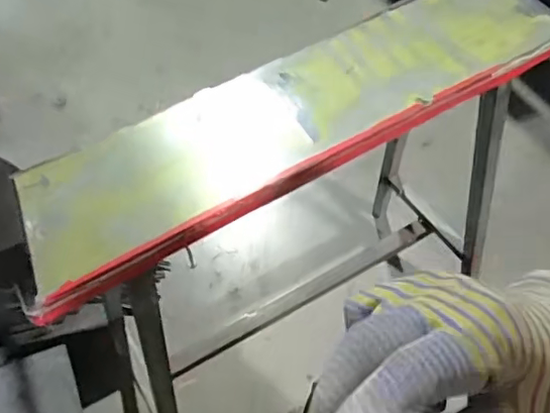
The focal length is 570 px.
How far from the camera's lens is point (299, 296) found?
4.198 feet

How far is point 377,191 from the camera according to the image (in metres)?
1.643

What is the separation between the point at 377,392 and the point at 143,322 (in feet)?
2.147

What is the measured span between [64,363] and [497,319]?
1.172m

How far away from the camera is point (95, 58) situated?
2024 mm

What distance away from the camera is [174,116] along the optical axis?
0.745 metres

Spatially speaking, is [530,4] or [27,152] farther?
[27,152]

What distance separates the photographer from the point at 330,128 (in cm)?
74.1

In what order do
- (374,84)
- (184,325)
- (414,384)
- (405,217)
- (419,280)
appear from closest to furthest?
(414,384)
(419,280)
(374,84)
(184,325)
(405,217)

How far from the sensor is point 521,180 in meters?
1.699

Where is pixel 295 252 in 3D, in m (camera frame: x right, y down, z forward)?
(0.056, 0.130, 1.614)

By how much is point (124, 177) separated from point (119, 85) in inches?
59.33

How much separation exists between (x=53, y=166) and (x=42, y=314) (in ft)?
0.632

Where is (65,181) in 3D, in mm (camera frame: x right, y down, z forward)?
(-255, -31, 680)

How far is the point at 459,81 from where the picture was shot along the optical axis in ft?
2.486

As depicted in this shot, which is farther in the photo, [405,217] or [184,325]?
[405,217]

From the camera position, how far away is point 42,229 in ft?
2.069

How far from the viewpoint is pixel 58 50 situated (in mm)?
1943

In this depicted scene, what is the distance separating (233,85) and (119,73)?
144.9 centimetres

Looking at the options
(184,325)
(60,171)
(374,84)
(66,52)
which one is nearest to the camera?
(60,171)

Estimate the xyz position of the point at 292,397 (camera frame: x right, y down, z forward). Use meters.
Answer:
(0.044, 0.498, 1.517)

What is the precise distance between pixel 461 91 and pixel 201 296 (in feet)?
3.118
